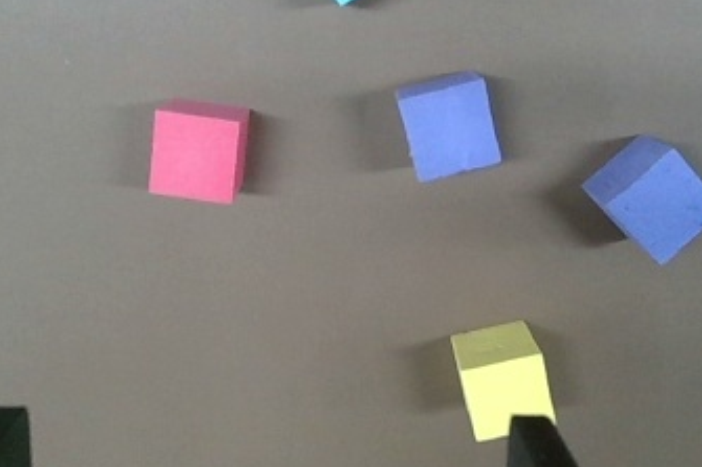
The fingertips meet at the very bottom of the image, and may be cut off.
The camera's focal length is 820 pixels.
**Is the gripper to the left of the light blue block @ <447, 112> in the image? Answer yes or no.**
yes

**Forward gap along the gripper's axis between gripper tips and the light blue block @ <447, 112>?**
Estimated 0.391 metres.

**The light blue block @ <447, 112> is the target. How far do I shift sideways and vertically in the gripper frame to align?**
Move the gripper 0.095 metres to the right and 0.055 metres up.

